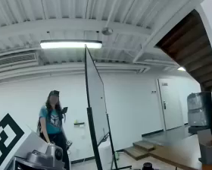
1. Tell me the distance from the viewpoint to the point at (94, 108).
Approx. 1.103 metres
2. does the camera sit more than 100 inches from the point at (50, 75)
Yes
